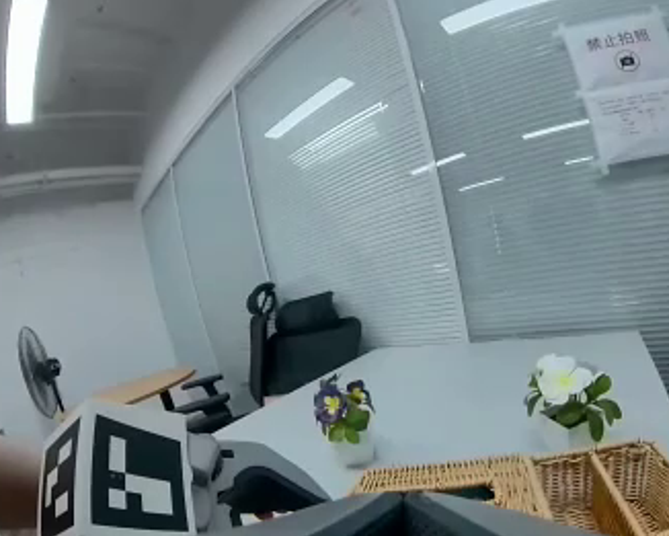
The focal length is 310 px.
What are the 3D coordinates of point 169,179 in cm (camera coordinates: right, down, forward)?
(-146.9, -81.3, 275.4)

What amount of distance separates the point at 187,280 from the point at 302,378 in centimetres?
179.5

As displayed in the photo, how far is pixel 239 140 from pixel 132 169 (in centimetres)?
224.3

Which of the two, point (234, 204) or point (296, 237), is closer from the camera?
point (296, 237)

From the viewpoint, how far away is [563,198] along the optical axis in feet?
2.586

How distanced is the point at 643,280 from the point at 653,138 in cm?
41.4

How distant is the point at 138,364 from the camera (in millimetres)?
3086

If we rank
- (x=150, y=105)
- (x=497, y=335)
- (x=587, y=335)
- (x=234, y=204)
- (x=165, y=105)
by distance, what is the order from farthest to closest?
(x=150, y=105) > (x=165, y=105) > (x=234, y=204) > (x=497, y=335) > (x=587, y=335)

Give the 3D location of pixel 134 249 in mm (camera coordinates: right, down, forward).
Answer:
(-2256, -281, 3407)

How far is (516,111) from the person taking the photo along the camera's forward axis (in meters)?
0.869

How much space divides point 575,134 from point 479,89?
356 mm

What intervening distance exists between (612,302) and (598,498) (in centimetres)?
78.5

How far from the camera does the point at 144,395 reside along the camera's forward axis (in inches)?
67.40

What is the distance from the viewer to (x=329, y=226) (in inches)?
57.01

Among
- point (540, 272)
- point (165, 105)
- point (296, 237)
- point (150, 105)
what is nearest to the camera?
point (540, 272)

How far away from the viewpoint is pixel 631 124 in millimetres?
623

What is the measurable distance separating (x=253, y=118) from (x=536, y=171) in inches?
60.92

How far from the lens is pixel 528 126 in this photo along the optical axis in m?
0.846

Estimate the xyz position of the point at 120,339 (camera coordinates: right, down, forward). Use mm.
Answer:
(-2314, 650, 3062)

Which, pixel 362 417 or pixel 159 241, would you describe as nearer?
pixel 362 417

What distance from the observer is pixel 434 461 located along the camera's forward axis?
39.4 cm

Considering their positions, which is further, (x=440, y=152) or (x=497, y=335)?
(x=440, y=152)

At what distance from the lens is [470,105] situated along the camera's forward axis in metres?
0.972
